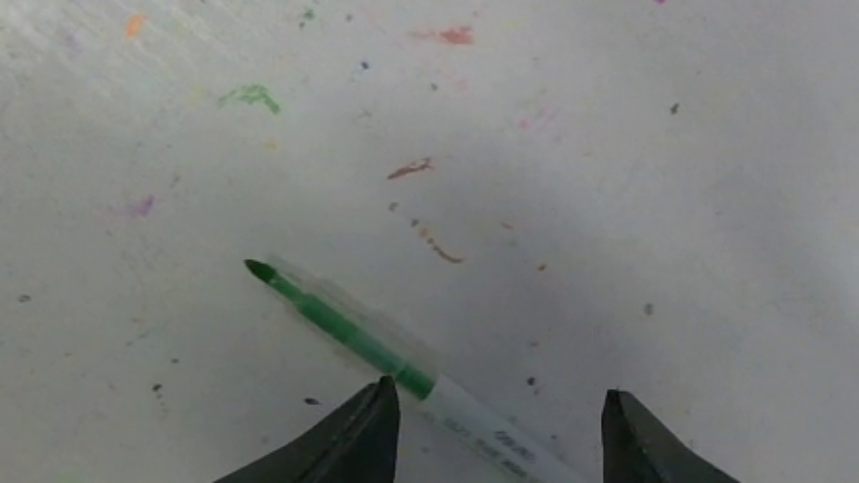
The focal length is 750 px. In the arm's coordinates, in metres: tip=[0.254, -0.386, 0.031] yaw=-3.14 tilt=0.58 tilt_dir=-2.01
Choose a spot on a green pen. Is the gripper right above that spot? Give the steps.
Green pen: pixel (354, 333)
Spot straight below the gripper: (479, 361)
Gap right in the image ≈ -0.027 m
Gap up in the image ≈ 0.009 m
Image right, in the arm's axes = (cos(yaw), sin(yaw)) = (cos(-3.14), sin(-3.14)) = (-1.000, -0.002)
Image up, in the arm's axes = (-sin(yaw), cos(yaw)) = (0.002, -1.000)
Move = gap right * image right + gap up * image up = -0.027 * (-1.000, -0.002) + 0.009 * (0.002, -1.000) = (0.027, -0.009) m
Target = tip + move = (0.254, -0.386) + (0.027, -0.009) = (0.281, -0.395) m
Distance to move = sqrt(0.027^2 + (-0.009)^2) = 0.028 m
Lined up (within 0.02 m)? 0.028 >= 0.02, so no
